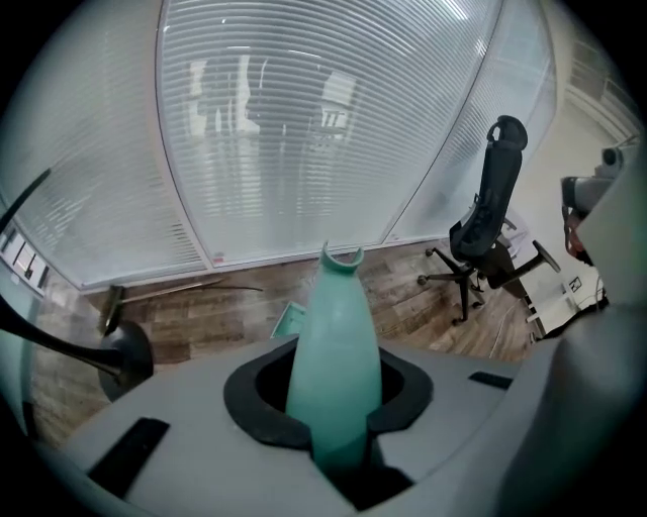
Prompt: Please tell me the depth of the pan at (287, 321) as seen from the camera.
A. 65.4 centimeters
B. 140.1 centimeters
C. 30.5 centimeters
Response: A. 65.4 centimeters

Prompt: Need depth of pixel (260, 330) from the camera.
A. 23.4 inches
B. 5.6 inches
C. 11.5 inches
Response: A. 23.4 inches

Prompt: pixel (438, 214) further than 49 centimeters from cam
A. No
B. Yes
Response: B. Yes

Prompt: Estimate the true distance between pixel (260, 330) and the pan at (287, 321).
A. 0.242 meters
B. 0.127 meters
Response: B. 0.127 meters

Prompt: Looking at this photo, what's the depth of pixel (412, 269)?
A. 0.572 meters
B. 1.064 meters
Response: B. 1.064 meters

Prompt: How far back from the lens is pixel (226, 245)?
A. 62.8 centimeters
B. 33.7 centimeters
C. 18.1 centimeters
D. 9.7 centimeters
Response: A. 62.8 centimeters

